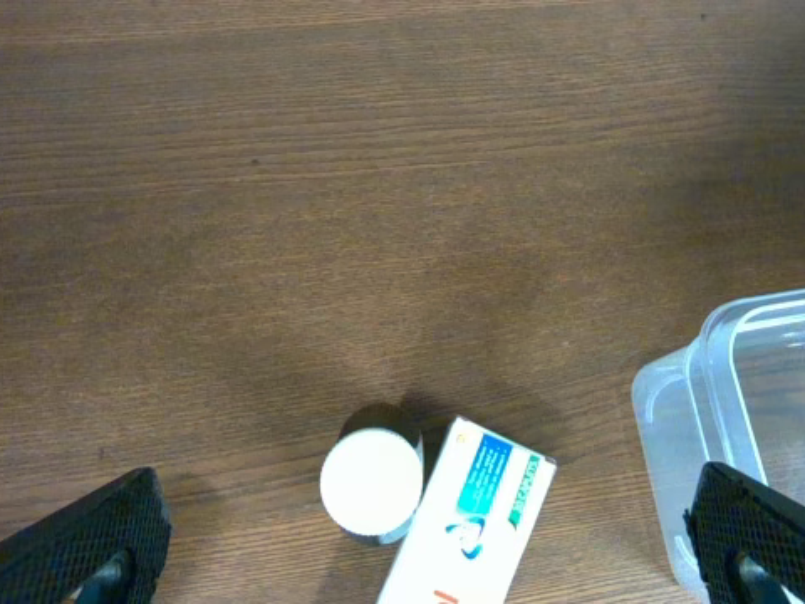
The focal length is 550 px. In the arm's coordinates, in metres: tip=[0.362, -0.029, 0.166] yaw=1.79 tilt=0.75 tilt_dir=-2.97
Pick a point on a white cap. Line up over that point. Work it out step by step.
White cap: at (371, 470)
Going straight down, the gripper lands at: (421, 484)
Offset right in the image ≈ -0.015 m
Offset up in the image ≈ 0.003 m
Image right, in the arm's axes = (cos(yaw), sin(yaw)) = (cos(1.79), sin(1.79)) = (-0.217, 0.976)
Image up, in the arm's axes = (-sin(yaw), cos(yaw)) = (-0.976, -0.217)
Move = offset right · image right + offset up · image up = -0.015 · (-0.217, 0.976) + 0.003 · (-0.976, -0.217) = (0.000, -0.015) m
New position = tip + move = (0.362, -0.029) + (0.000, -0.015) = (0.362, -0.044) m
Length of the move = √(0.000² + (-0.015)²) = 0.015 m
Lined up already (within 0.02 m)? 0.015 < 0.02, so yes
